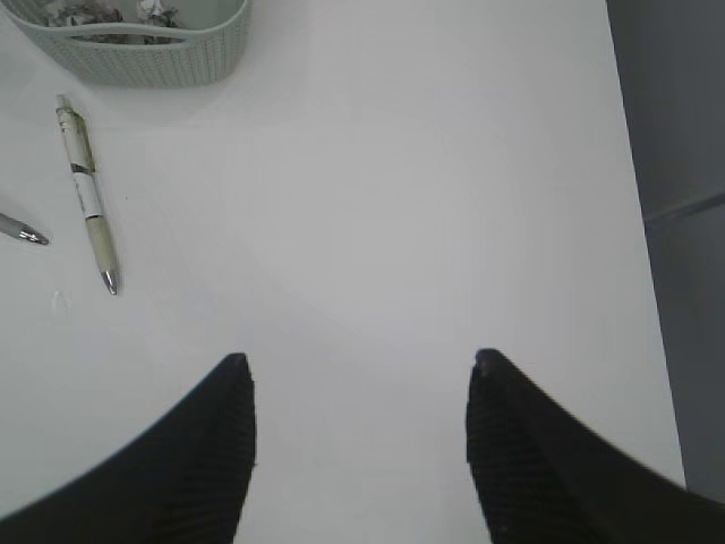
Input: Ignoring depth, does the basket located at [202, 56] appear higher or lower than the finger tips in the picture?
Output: Higher.
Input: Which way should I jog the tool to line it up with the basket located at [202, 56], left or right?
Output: left
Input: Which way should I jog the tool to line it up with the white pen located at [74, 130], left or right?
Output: left
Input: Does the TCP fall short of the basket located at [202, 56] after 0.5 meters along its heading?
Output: No.
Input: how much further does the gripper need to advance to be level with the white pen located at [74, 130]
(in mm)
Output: 300
